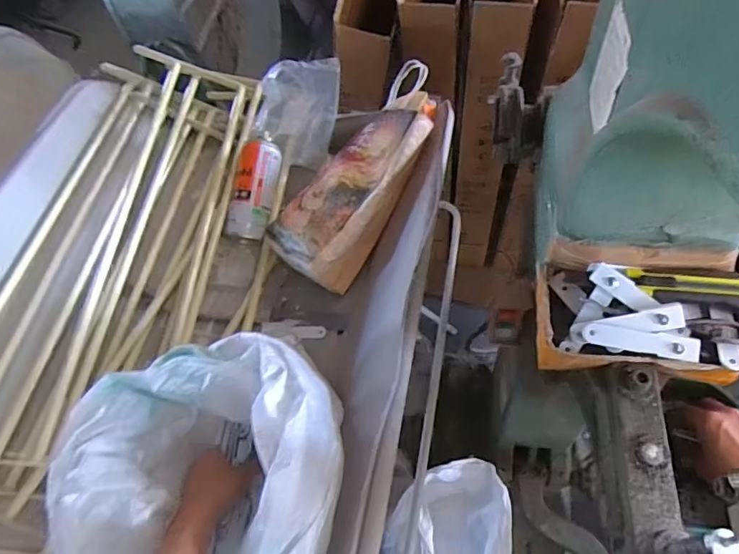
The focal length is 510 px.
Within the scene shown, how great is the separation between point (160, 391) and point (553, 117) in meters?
0.505

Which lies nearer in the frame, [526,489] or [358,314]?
[358,314]

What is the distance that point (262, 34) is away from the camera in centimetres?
192.2

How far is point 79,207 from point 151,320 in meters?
0.233

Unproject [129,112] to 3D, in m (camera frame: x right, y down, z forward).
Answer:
(-0.409, -0.283, 0.913)

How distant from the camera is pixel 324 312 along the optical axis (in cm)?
77.7

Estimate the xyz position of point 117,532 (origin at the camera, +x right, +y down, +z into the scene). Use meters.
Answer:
(-0.226, 0.230, 0.480)

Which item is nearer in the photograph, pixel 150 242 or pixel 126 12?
pixel 150 242

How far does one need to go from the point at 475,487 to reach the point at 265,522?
815 millimetres

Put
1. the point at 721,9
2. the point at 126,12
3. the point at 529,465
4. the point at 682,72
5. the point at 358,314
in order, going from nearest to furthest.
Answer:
the point at 721,9 → the point at 682,72 → the point at 358,314 → the point at 529,465 → the point at 126,12

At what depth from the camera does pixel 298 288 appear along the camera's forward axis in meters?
0.813

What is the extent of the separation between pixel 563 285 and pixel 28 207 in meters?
0.820

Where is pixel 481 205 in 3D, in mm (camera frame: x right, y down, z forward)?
(297, -190, 1315)

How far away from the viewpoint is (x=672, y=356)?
16.68 inches

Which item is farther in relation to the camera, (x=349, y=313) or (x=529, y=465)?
(x=529, y=465)

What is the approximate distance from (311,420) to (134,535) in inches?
7.43

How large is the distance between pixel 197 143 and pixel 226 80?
0.136 metres

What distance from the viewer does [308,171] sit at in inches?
34.96

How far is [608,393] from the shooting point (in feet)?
1.566

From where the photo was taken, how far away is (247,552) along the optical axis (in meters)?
0.449

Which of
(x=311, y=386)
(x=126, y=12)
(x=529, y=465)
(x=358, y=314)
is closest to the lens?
(x=311, y=386)

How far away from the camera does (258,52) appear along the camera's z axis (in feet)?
6.310

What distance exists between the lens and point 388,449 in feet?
1.677
